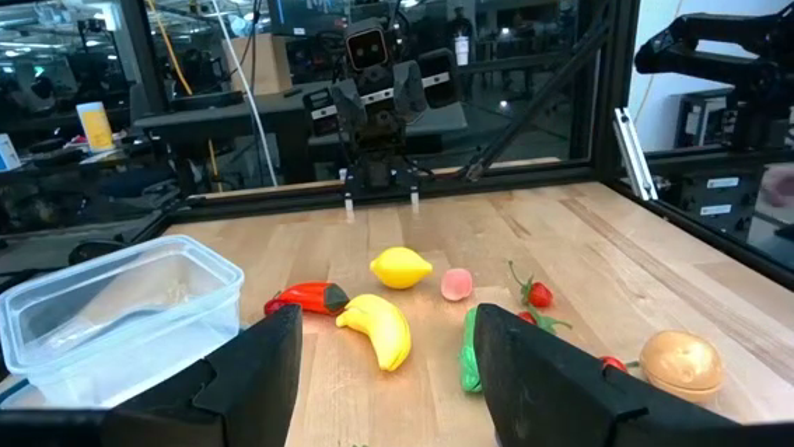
**If the gripper moves 100mm in the direction it points, is it still short of the lemon @ (x=399, y=268), or not?
A. Yes
B. No**
A.

**Is the lemon @ (x=399, y=268) on the left or right of the gripper as seen in the photo?
A. left
B. right**
B.

**From the camera, how far is the banana @ (x=371, y=317)?
A. 767mm
B. 387mm
C. 195mm**
B.

